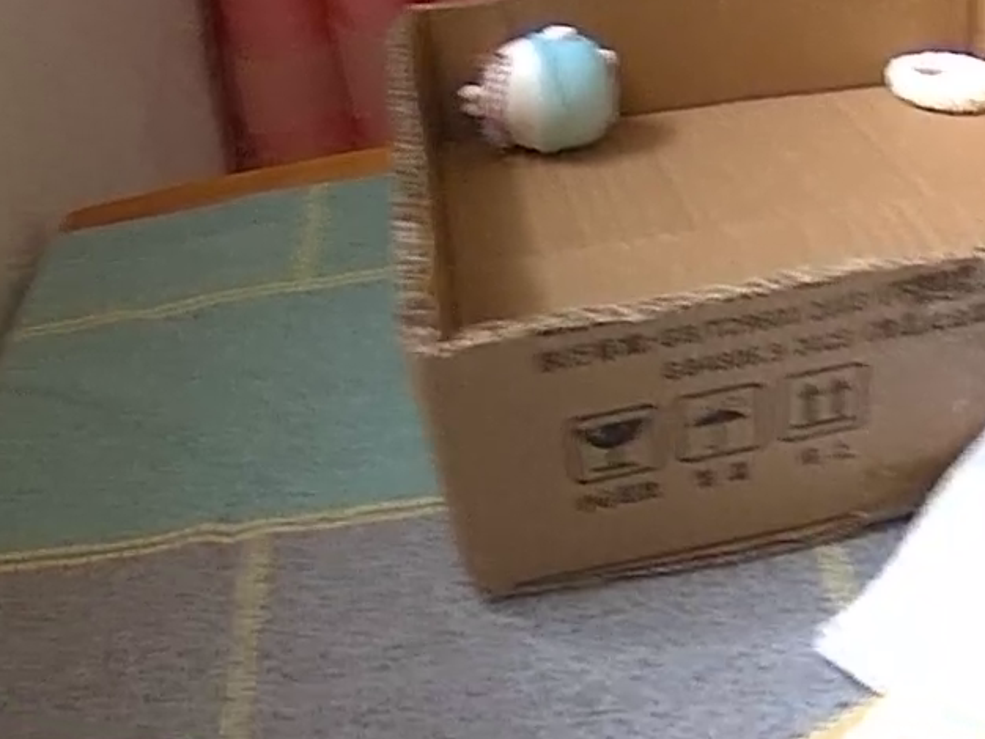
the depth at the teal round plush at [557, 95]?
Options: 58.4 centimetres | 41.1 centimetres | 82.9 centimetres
41.1 centimetres
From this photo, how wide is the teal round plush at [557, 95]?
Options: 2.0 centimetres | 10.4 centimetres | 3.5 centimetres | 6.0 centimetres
6.0 centimetres
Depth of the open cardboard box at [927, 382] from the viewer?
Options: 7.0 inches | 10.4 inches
10.4 inches
